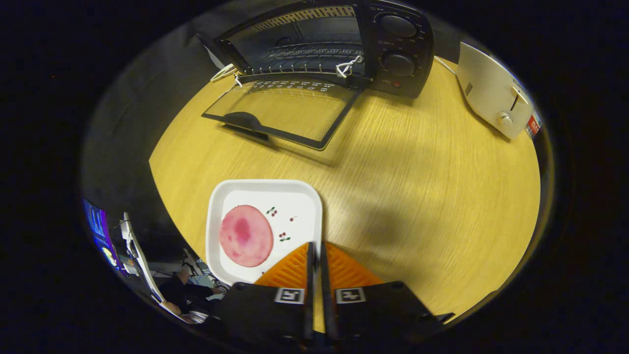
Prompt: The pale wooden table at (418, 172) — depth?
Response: Approximately 14.8 cm.

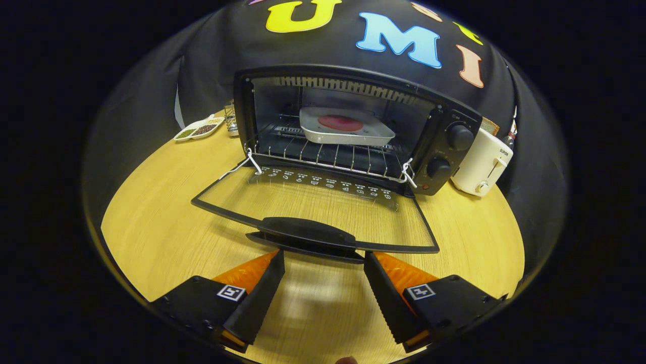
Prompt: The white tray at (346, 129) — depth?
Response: Approximately 25.0 cm.

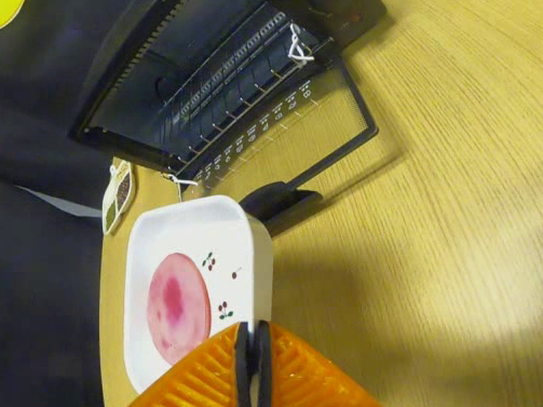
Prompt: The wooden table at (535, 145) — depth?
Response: Approximately 18.0 cm.

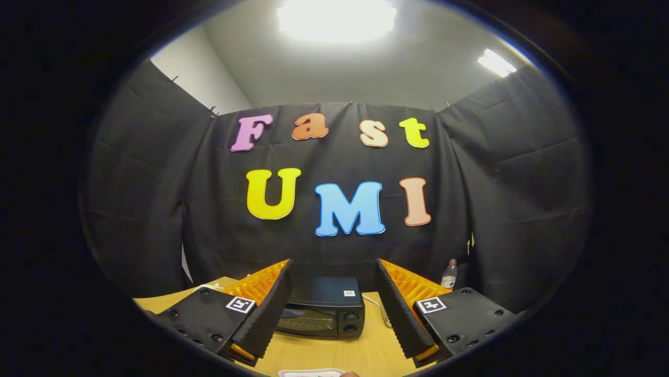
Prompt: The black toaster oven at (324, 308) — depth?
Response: Approximately 31.8 cm.

